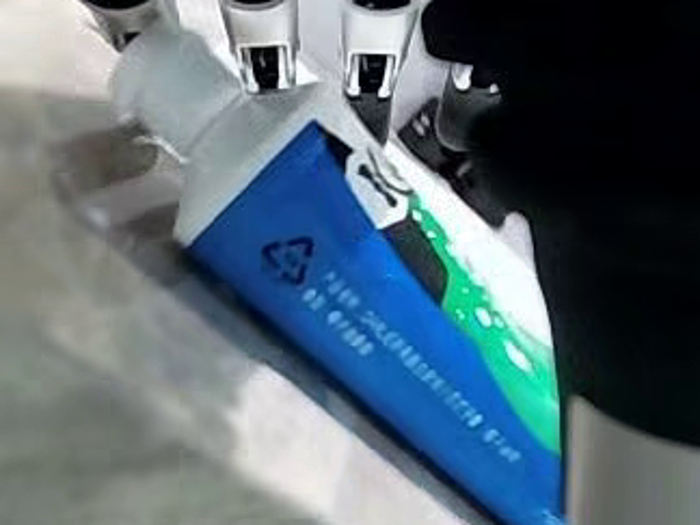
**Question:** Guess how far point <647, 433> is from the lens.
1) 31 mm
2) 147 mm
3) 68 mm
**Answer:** 3) 68 mm

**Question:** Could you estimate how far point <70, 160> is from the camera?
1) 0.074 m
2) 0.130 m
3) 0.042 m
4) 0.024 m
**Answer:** 2) 0.130 m

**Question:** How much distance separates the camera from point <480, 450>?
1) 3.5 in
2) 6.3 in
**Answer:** 2) 6.3 in

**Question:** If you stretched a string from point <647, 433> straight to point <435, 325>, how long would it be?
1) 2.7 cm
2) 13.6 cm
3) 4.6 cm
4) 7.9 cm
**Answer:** 4) 7.9 cm

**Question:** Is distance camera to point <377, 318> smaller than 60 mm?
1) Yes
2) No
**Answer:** 2) No

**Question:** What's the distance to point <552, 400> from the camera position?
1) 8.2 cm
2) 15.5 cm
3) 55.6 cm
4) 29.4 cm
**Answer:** 2) 15.5 cm

